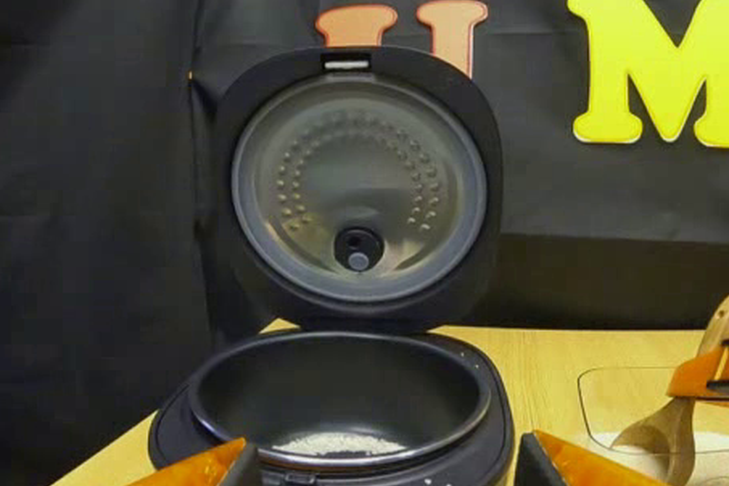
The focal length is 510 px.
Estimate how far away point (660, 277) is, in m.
0.73
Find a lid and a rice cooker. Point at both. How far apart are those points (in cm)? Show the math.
Lid: at (358, 129), depth ≈ 35.0 cm
Rice cooker: at (351, 230), depth ≈ 38.1 cm
Gap in the image plane ≈ 8.1 cm
Depth gap = 38.1 - 35.0 = 3.1 cm
Straight-line distance = sqrt(gap in the image plane^2 + depth gap^2) = sqrt(8.1^2 + 3.1^2) = 8.7 cm
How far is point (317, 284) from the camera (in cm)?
39.2
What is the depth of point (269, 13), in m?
0.86
